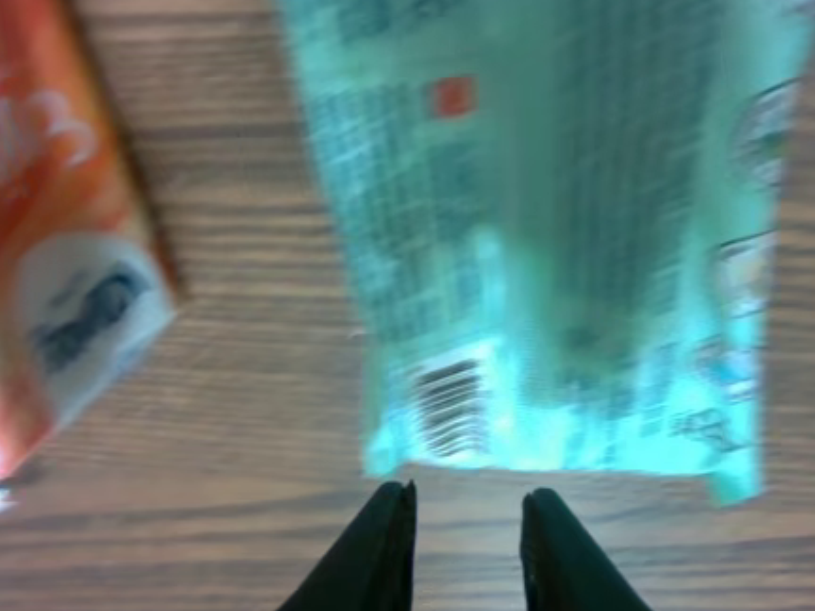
How far forward is the barcode near column 465, row 400, measured from the fingertips along where the gripper points? A rough figure will do. -> 19 millimetres
The packet near column 23, row 285 sits on which side of the fingers, left or right? -> left
Compute the distance along the gripper's forward axis from the finger tips to the packet near column 23, row 285. A rough figure will do. -> 12 millimetres
Are the gripper and the barcode near column 465, row 400 aligned to within 20 millimetres? -> yes
